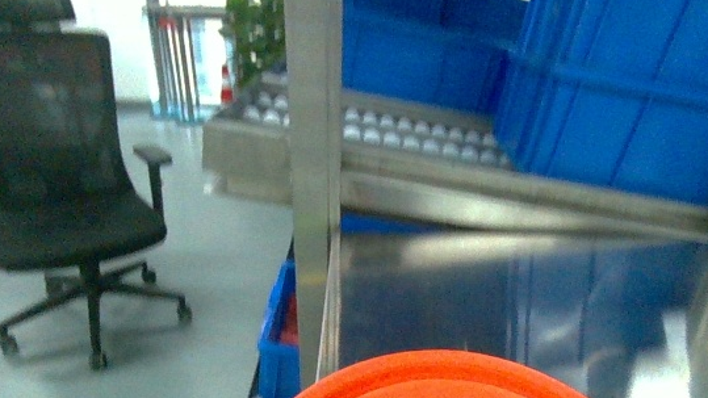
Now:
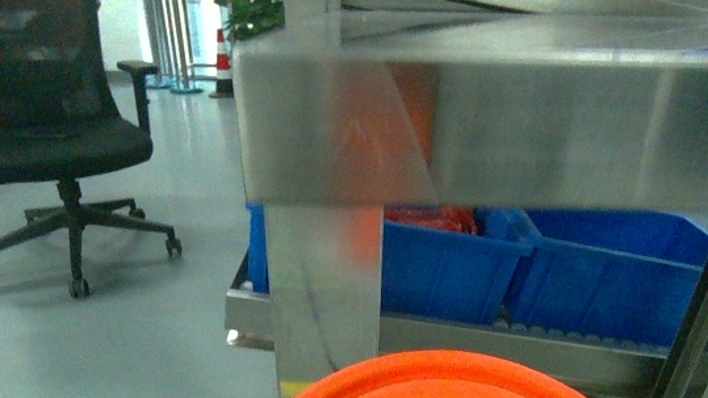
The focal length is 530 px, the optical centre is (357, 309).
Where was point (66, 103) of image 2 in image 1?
[85, 181]
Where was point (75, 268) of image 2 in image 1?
[95, 340]
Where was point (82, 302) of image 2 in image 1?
[100, 373]
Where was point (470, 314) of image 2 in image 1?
out of view
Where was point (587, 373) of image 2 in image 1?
out of view
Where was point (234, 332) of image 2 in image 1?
out of view
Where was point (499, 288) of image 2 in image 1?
out of view
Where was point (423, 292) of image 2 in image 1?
out of view
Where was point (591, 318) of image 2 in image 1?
out of view
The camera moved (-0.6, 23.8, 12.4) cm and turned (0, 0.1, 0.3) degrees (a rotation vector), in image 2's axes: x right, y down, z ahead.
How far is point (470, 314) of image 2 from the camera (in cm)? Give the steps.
In image 1: out of view, so can't triangulate
Estimated depth ≈ 95.6 cm
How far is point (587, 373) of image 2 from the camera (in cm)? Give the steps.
In image 1: out of view, so can't triangulate
Estimated depth ≈ 96.8 cm
